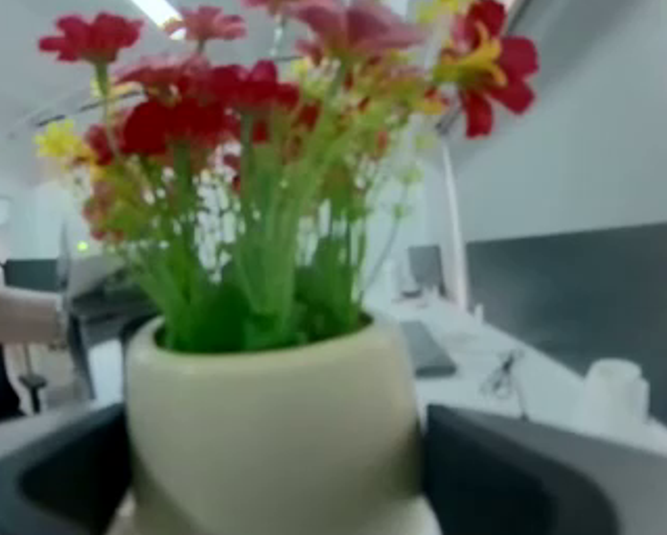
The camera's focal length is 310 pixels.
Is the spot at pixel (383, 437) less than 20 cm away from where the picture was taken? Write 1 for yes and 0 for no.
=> 1
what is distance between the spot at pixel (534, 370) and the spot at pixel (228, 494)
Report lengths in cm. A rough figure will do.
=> About 66 cm.
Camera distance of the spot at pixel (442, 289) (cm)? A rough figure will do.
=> About 139 cm.
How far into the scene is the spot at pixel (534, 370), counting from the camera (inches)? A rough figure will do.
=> About 22 in.
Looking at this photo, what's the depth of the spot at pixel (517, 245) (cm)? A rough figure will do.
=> About 68 cm.
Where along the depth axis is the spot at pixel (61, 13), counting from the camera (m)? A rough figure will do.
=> About 1.56 m.
